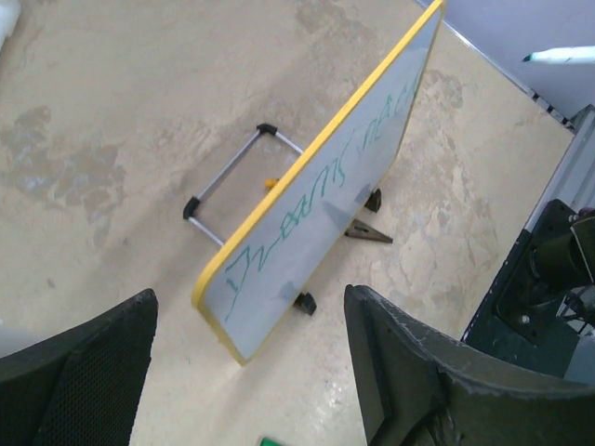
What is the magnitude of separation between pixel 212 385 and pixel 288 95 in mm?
349

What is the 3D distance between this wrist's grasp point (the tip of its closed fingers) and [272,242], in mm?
108

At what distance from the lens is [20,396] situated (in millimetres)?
58

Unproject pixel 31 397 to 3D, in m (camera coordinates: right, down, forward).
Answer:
(-0.042, 0.028, 0.061)

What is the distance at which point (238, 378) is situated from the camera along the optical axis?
15.23 inches

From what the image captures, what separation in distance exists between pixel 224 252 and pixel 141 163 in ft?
0.897

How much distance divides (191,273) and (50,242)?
14.1 centimetres

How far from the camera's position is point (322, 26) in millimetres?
556

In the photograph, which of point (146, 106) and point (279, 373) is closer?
point (279, 373)

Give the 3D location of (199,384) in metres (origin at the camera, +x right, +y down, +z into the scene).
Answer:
(-0.094, 0.154, 0.376)

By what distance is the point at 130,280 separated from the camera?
38.8cm

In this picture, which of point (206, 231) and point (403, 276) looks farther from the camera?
point (403, 276)

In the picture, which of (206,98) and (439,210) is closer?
(206,98)

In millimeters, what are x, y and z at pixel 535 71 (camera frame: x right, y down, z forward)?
(373, -238, 640)

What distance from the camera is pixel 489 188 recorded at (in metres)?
0.542

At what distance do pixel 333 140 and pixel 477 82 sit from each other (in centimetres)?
45.0

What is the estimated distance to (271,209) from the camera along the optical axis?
8.77 inches

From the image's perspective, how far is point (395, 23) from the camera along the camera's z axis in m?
0.594

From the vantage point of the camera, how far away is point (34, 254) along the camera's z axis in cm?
37.2

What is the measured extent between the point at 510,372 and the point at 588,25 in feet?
2.193

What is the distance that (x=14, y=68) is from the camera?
424mm

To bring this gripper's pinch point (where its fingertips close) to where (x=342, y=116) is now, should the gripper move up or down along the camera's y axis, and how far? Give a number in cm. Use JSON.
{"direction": "up", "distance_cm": 9.1}

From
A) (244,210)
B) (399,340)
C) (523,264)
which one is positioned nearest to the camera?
(399,340)

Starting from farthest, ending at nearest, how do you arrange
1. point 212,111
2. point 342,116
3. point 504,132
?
1. point 504,132
2. point 212,111
3. point 342,116

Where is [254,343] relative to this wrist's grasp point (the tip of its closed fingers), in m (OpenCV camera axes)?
(-0.024, 0.083, 0.211)

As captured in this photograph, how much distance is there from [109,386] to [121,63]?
463 mm

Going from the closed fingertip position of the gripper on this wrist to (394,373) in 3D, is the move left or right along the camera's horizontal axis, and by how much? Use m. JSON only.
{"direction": "right", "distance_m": 0.037}
